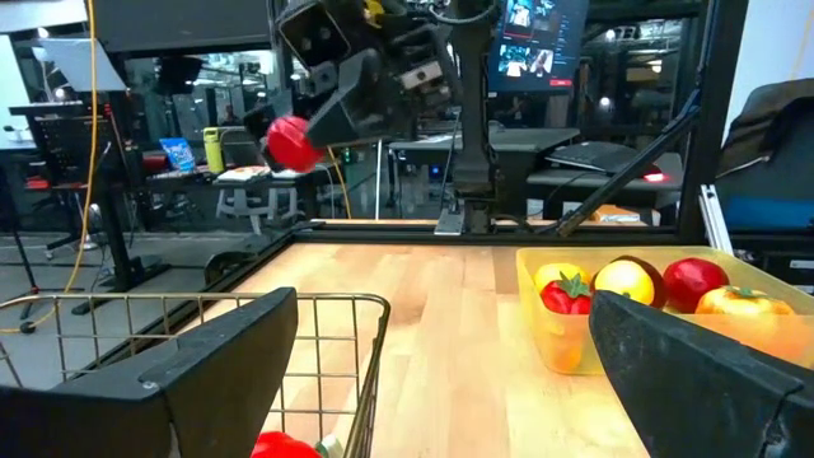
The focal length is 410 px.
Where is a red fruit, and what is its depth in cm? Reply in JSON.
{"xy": [693, 275], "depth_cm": 39.9}
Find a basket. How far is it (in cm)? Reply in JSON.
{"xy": [323, 406], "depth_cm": 36.6}
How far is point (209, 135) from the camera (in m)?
2.212
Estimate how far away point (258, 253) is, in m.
0.697
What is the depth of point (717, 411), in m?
0.069
